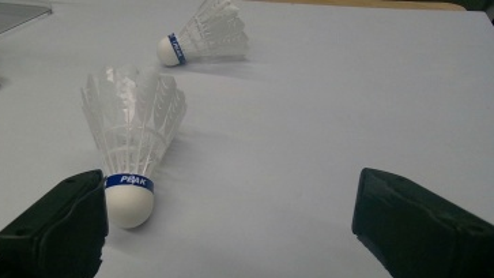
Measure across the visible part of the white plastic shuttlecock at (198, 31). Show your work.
Actual size: about 6.6 cm
Opposite edges: (168, 35), (243, 26)
Size in the image = sqrt((243 - 168)^2 + (35 - 26)^2) = 76 px
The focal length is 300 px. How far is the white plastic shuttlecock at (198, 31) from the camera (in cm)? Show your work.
Depth = focal length * actual size / size in the image = 300 * 6.6 / 76 = 26.1 cm
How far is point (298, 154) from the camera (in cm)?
18.7
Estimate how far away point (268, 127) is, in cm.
20.8
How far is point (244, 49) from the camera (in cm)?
26.6
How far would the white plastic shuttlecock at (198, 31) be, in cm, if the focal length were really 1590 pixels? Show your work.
Depth = focal length * actual size / size in the image = 1590 * 6.6 / 76 = 138.1 cm
